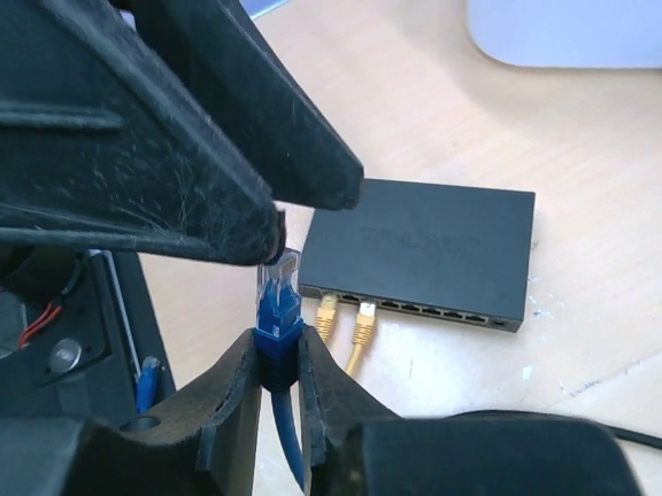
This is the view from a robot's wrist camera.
grip width for the small black box near x=421, y=247 (millimetres) ... 101
the small black box near x=421, y=247 overall length (millimetres) ... 155
the blue plug near x=277, y=299 to the small black box near x=421, y=247 dist (millimetres) ... 223
